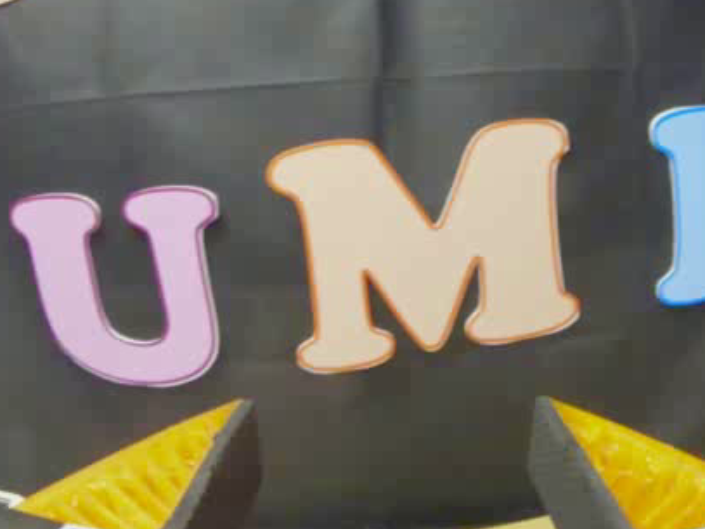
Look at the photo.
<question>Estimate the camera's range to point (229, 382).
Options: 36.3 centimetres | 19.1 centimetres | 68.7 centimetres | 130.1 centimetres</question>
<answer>68.7 centimetres</answer>
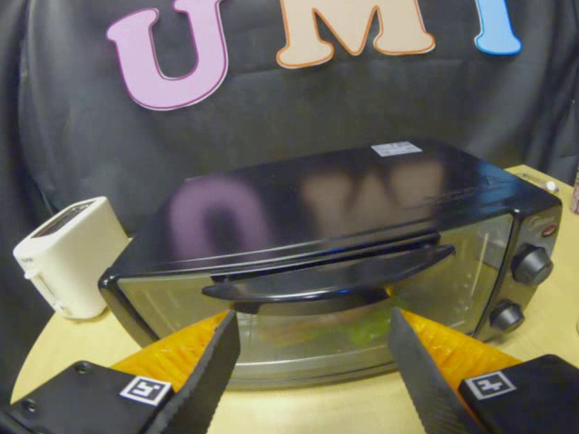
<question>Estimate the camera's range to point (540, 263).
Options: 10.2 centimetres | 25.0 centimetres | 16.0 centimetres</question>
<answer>16.0 centimetres</answer>
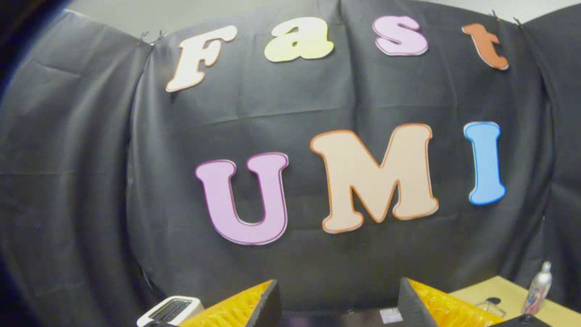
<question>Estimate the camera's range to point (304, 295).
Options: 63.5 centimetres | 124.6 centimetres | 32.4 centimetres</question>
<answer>63.5 centimetres</answer>
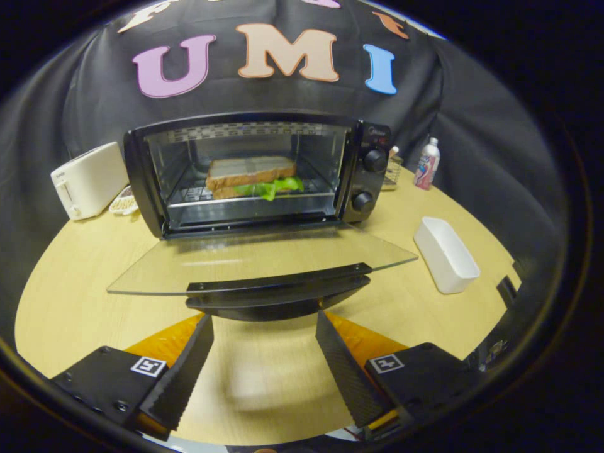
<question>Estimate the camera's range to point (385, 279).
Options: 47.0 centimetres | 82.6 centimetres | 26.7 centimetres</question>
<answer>26.7 centimetres</answer>
